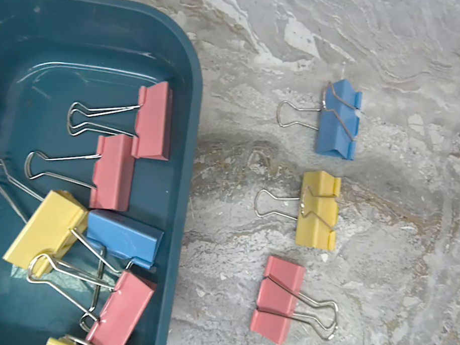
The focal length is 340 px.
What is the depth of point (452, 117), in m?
0.265
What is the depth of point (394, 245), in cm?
25.4
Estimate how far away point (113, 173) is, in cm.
23.8
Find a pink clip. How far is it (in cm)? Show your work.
Position in the image: (110, 333)
Edges: (103, 306), (136, 324)
Span in the image = √((136 - 103)² + (324 - 306)²) = 38 px
Physical span ≈ 2.5 cm
Distance from the camera = focal length × physical span / span in the image = 340 × 2.5 / 38 = 22.4 cm
